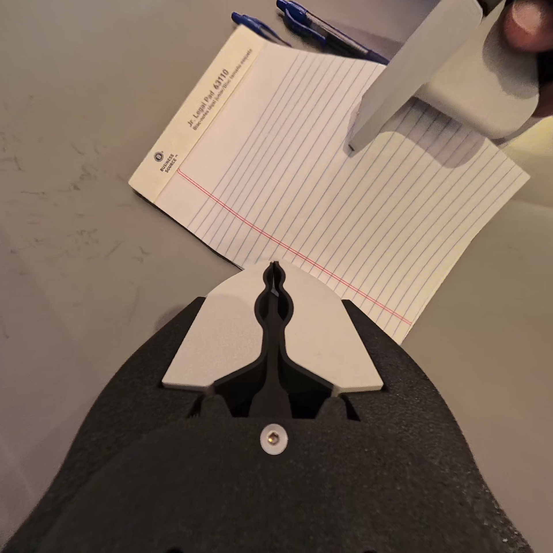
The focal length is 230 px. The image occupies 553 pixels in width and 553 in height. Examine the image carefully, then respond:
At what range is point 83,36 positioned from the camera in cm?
18.3

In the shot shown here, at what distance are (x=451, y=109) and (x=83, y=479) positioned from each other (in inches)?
6.57

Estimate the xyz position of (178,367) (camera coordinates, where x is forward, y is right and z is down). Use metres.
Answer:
(0.068, -0.029, 0.027)

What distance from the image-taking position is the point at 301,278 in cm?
10.9

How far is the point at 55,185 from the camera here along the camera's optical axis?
0.517 ft

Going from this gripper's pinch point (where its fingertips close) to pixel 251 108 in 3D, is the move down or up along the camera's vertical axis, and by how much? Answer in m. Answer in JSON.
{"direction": "up", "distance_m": 0.106}

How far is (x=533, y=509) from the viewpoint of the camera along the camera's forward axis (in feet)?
0.438

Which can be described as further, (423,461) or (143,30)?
(143,30)

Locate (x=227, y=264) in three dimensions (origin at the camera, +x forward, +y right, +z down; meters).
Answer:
(0.153, -0.032, -0.008)

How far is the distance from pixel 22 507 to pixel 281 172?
0.775ft

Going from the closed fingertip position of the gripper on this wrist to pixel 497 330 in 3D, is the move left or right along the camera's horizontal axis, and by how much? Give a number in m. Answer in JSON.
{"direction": "right", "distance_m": 0.147}

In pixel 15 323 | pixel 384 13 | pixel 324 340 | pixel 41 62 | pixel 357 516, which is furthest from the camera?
pixel 384 13

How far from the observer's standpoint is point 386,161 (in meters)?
0.132

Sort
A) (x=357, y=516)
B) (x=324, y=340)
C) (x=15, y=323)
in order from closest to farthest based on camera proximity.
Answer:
(x=357, y=516), (x=324, y=340), (x=15, y=323)

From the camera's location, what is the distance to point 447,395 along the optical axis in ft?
0.471

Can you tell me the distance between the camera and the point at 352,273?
0.153 m

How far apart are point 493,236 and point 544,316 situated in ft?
0.203

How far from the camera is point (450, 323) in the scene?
0.500ft

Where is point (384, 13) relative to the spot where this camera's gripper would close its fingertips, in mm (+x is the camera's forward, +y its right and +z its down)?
(58, 95, -221)

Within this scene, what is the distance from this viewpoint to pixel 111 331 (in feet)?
0.464

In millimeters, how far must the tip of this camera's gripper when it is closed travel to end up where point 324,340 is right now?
75

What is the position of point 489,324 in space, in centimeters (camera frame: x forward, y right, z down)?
(15.4, 14.1, 3.2)

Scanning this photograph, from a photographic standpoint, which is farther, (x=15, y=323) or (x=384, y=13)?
(x=384, y=13)

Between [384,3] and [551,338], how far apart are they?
0.299 metres

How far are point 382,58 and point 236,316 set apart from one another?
0.740 feet

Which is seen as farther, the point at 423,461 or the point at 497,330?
the point at 497,330

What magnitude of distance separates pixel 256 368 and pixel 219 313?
28mm
